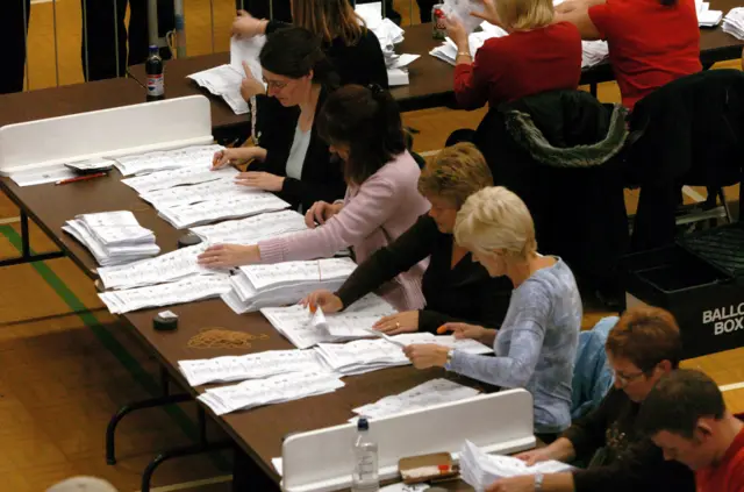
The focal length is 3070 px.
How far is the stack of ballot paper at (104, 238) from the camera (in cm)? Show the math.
Endpoints: (61, 227), (159, 250)
Actual size ≈ 34.9 cm
Apparent size = sqrt((159 - 61)^2 + (250 - 227)^2) = 101 px
Distance from the camera = focal length * actual size / apparent size = 3070 * 34.9 / 101 = 1060.8 cm
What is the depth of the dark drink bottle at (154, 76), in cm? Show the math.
Endpoints: (154, 44), (155, 100)
Actual size ≈ 23.9 cm
Apparent size = sqrt((155 - 154)^2 + (100 - 44)^2) = 56 px
Distance from the camera = focal length * actual size / apparent size = 3070 * 23.9 / 56 = 1310.2 cm
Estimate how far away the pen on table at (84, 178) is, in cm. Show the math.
Endpoints: (55, 183), (107, 173)
Actual size ≈ 20.7 cm
Apparent size = sqrt((107 - 55)^2 + (183 - 173)^2) = 53 px
Distance from the camera = focal length * actual size / apparent size = 3070 * 20.7 / 53 = 1199.0 cm
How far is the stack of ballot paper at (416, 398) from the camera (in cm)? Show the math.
Endpoints: (352, 411), (466, 386)
Actual size ≈ 32.6 cm
Apparent size = sqrt((466 - 352)^2 + (411 - 386)^2) = 117 px
Distance from the camera = focal length * actual size / apparent size = 3070 * 32.6 / 117 = 855.4 cm
